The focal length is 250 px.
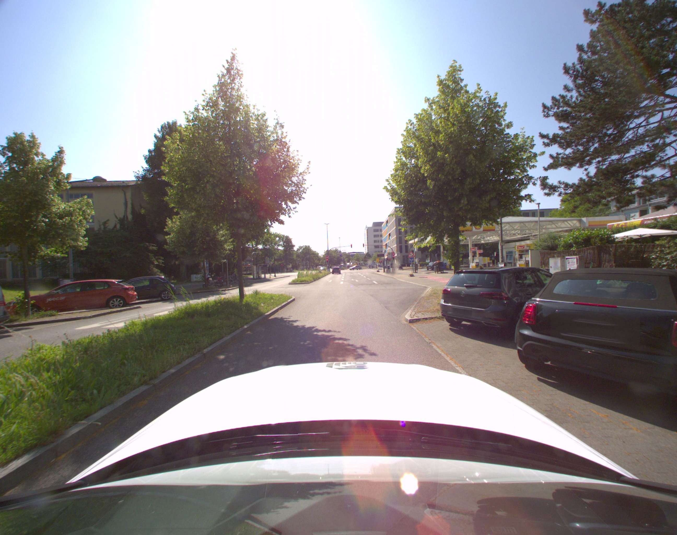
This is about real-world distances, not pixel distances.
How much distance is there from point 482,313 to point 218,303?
747 centimetres

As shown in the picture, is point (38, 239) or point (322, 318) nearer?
point (322, 318)

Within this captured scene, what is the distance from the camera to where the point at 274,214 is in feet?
26.7

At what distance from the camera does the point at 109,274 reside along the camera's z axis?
28.6 metres

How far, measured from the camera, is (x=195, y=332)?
17.2 feet

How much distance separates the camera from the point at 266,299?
32.7 feet

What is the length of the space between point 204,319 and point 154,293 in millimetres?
10834

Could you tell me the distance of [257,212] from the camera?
8157mm

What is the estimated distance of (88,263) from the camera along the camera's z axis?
2702 centimetres

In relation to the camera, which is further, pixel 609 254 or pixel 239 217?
pixel 609 254

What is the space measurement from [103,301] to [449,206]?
14.9 meters

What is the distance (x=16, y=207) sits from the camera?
847 cm

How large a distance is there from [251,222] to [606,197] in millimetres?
13432

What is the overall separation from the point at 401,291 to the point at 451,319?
28.3 feet

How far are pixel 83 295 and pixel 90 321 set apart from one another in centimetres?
392

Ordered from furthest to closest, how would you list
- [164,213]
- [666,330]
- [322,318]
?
[164,213], [322,318], [666,330]

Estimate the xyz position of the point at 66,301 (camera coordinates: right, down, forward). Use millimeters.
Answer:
(-11676, 1453, 10678)

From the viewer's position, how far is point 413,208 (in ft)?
32.2

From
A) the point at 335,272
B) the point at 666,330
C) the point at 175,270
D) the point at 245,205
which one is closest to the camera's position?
the point at 666,330

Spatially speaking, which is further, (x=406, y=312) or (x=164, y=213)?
(x=164, y=213)

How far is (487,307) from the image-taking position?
5.05m

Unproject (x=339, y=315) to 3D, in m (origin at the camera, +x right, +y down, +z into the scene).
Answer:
(-0.10, 1.50, 7.77)

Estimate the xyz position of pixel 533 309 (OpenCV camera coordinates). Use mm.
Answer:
(2584, 591, 3446)
